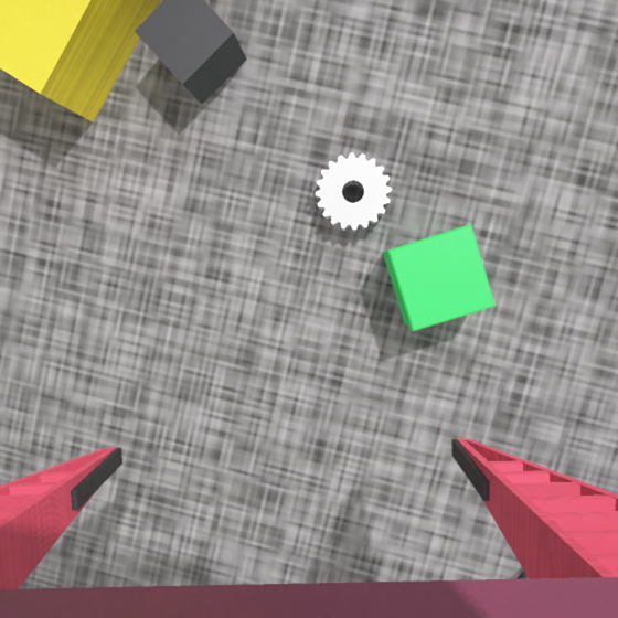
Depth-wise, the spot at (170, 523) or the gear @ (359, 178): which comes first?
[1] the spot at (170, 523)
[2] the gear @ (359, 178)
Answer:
2
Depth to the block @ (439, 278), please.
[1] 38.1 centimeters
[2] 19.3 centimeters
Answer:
2
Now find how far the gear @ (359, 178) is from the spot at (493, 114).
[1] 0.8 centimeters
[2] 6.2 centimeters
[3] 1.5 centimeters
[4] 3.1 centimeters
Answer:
2
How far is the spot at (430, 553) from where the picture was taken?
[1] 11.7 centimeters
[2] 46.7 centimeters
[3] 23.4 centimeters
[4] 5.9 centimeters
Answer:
3
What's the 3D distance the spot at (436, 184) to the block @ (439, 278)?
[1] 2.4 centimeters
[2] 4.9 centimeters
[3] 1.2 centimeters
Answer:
2
